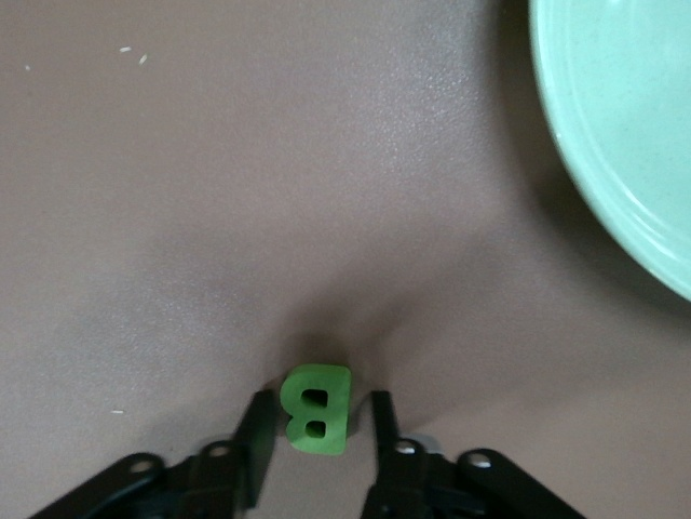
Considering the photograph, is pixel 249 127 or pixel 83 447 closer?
pixel 249 127

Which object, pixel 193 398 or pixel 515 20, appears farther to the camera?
pixel 193 398

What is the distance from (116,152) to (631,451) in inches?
8.59

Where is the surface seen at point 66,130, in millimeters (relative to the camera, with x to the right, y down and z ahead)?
(-100, -47, 147)

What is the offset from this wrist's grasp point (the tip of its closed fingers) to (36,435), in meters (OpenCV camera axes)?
(-0.114, 0.010, 0.001)

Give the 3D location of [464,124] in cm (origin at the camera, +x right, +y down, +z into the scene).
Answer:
(3.9, -4.6, 14.0)

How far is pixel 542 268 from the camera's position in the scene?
0.146 meters

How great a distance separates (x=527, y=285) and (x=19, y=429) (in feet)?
0.667

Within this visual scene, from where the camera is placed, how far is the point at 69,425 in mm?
164

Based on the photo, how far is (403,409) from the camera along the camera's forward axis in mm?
157

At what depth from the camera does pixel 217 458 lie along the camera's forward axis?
0.368 feet

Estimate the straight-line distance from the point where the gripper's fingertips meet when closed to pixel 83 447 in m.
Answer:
0.096

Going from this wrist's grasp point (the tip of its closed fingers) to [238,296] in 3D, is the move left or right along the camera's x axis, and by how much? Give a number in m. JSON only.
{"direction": "left", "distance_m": 0.029}

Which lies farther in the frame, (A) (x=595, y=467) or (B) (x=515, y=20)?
(A) (x=595, y=467)

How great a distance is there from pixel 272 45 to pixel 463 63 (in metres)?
0.064

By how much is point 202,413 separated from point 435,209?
0.117 meters

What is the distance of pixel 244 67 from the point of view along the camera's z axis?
14.2 cm

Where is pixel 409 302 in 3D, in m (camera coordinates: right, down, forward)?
(0.022, 0.015, 0.151)

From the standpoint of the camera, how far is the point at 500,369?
0.500 ft

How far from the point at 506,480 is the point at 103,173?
0.160 meters

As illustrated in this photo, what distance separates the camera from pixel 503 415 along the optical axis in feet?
0.509

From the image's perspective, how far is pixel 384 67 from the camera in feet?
0.458

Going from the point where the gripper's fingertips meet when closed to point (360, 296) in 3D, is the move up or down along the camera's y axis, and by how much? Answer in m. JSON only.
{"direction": "up", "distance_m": 0.047}

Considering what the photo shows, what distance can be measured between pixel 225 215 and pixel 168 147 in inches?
1.21

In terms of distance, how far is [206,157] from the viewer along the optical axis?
14.7cm
